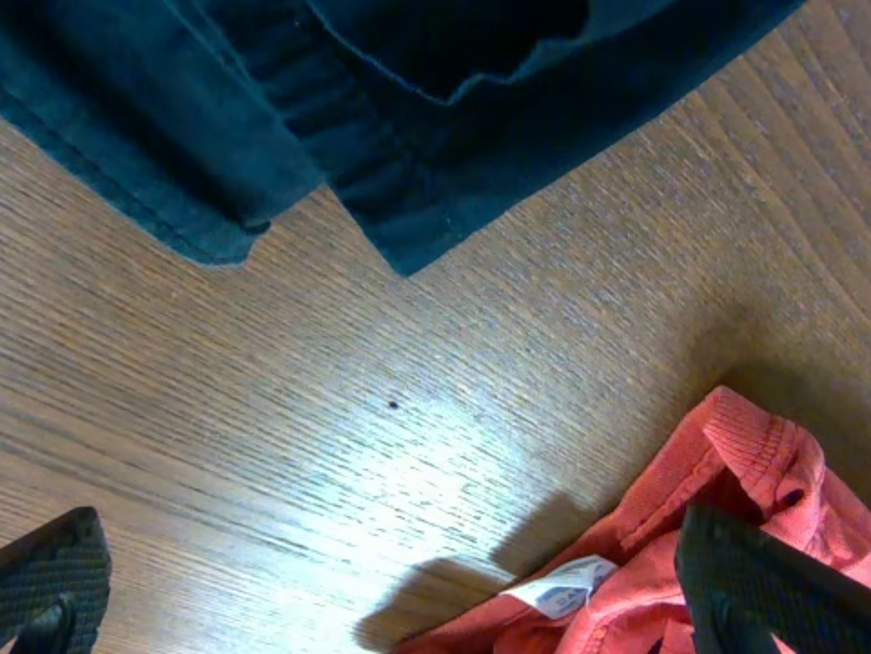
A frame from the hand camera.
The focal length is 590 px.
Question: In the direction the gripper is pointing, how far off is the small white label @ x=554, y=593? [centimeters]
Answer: About 7 cm.

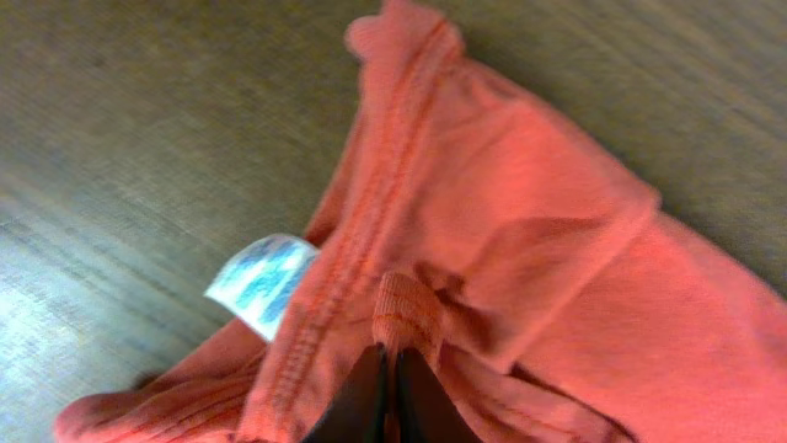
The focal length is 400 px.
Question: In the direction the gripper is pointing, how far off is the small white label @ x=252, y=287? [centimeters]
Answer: About 3 cm.

